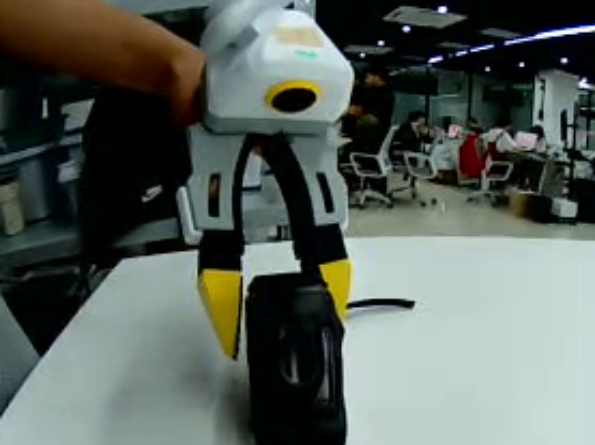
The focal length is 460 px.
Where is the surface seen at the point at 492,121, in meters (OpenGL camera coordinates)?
(2.586, 1.517, -5.779)

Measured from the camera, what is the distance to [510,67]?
18.604ft

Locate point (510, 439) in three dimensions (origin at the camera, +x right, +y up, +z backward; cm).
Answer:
(11.7, -11.4, -20.8)

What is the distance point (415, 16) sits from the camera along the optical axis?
5168mm

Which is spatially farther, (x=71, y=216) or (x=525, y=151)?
(x=525, y=151)

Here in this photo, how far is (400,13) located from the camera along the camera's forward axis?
17.003ft

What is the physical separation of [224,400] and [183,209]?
0.118 m

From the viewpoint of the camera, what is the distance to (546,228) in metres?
3.811

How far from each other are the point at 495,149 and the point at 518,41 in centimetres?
195.3

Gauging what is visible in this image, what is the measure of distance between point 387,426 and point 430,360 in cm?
8.5

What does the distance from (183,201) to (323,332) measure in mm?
112

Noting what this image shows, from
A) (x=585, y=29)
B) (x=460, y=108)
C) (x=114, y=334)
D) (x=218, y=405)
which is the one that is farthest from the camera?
(x=460, y=108)

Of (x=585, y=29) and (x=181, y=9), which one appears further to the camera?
(x=585, y=29)

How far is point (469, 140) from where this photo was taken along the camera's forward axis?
16.103 feet

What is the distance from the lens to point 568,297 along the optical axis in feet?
1.351

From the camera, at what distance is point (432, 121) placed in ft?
19.200

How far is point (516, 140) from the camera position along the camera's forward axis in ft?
15.716
